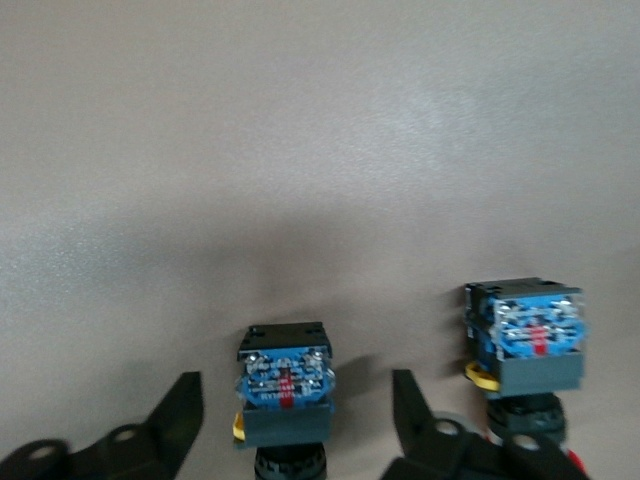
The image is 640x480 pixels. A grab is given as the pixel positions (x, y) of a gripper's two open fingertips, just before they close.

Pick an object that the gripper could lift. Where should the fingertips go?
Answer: [[502, 412], [503, 238]]

